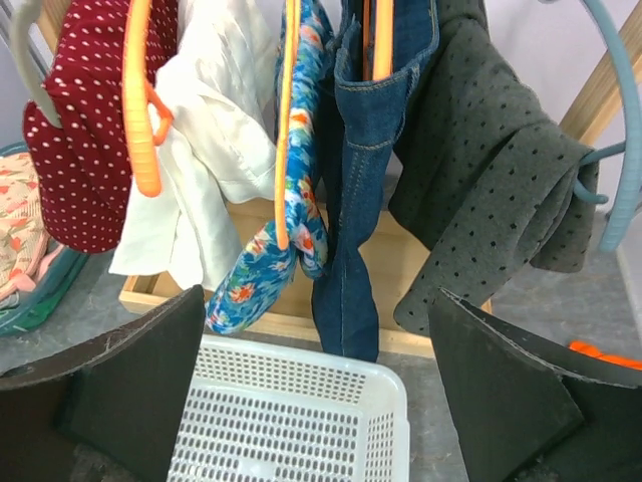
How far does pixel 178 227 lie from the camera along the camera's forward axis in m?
0.40

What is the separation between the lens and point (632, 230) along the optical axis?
0.76m

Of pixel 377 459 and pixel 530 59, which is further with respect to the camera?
pixel 530 59

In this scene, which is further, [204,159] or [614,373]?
[204,159]

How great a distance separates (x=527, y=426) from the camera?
78 millimetres

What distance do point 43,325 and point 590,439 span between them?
742 mm

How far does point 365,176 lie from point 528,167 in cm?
13.7

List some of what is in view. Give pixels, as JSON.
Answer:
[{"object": "pale hanger", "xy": [22, 60]}]

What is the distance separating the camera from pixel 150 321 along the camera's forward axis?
0.352ft

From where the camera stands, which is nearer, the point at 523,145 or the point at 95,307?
the point at 523,145

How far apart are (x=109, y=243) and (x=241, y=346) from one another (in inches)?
7.94

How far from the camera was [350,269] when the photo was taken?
32.8cm

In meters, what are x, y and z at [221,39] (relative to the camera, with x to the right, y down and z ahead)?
(-0.097, -0.201, 0.387)

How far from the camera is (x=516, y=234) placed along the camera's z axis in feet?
0.97

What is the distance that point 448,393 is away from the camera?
126mm

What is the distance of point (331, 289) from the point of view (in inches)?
15.11

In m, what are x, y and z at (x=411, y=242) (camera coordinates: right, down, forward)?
(0.171, 0.001, 0.725)

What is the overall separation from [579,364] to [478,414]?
3.4 cm
